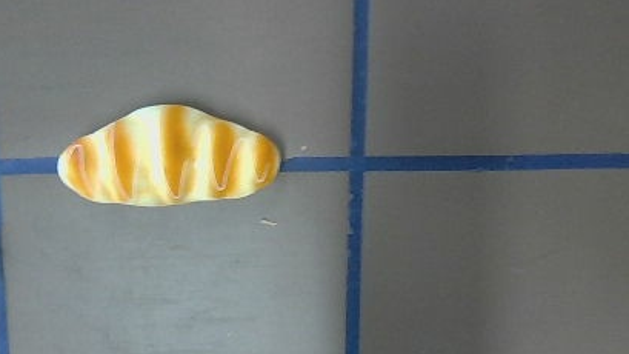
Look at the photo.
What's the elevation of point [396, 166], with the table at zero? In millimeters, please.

0 mm

